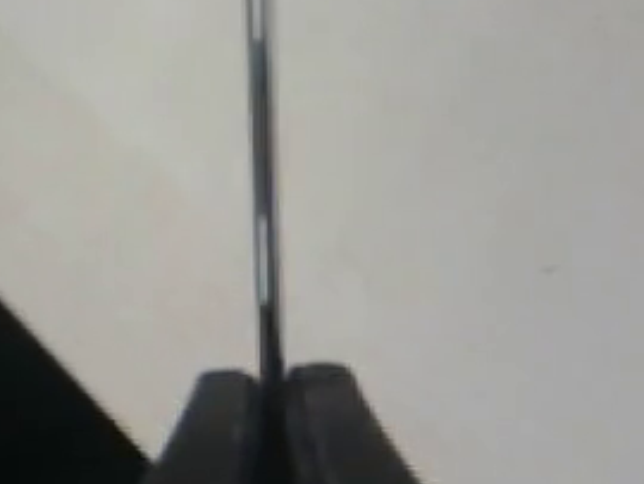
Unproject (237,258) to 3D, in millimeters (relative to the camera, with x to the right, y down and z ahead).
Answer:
(-15, 3, 203)

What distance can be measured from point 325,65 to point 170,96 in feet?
0.10

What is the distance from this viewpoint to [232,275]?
20.5 cm

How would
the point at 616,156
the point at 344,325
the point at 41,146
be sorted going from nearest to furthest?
the point at 616,156 < the point at 344,325 < the point at 41,146

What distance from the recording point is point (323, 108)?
0.19 meters

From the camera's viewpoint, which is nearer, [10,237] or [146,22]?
[146,22]

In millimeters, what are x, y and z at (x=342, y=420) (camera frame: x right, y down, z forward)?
(2, 15, 104)

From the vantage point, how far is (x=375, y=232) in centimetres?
19.0

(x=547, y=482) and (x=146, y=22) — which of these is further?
(x=146, y=22)

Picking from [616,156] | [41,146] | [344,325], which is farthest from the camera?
[41,146]

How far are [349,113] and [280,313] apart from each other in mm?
38

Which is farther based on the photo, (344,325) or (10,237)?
(10,237)

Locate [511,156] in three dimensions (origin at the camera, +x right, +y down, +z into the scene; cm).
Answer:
(2.8, -1.3, 17.7)

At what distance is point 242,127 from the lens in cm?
19.9

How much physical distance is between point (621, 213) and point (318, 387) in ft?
0.24

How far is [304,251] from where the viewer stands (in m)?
0.20

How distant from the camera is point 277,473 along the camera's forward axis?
0.348ft

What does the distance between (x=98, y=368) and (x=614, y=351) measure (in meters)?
0.10

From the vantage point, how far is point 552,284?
17.7cm

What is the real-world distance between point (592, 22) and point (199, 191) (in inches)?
2.93

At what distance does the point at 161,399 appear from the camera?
21.7 centimetres

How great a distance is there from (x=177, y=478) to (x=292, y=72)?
0.11m

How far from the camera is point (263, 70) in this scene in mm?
196
